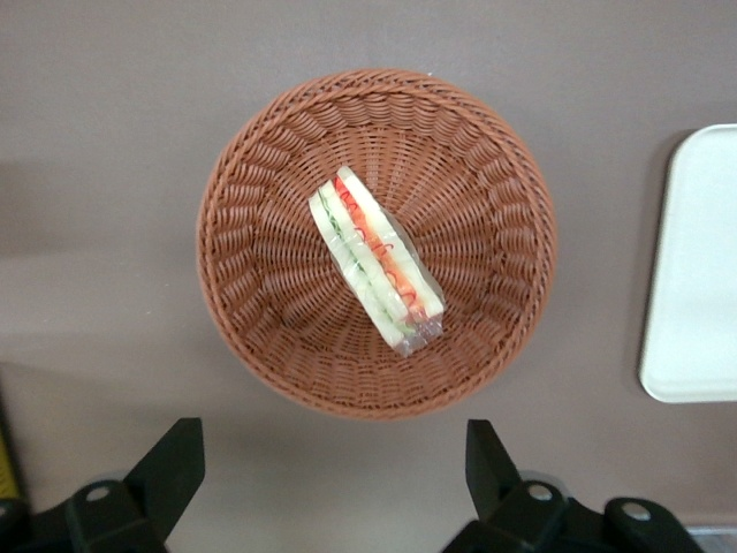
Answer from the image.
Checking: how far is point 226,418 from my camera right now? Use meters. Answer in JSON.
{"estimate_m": 0.468}

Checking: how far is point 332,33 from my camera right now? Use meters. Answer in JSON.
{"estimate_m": 0.365}

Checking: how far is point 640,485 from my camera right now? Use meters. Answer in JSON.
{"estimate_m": 0.489}

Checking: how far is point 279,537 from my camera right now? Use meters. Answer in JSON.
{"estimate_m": 0.511}

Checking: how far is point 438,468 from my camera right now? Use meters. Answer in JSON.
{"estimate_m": 0.483}

